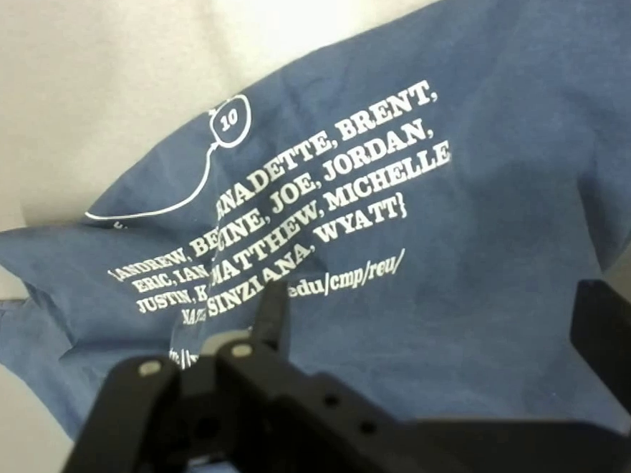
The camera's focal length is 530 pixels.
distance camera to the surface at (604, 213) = 20.9cm
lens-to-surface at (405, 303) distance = 26.6cm
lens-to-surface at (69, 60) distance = 32.1cm
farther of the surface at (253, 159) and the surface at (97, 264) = the surface at (97, 264)
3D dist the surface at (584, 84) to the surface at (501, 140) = 3.6cm
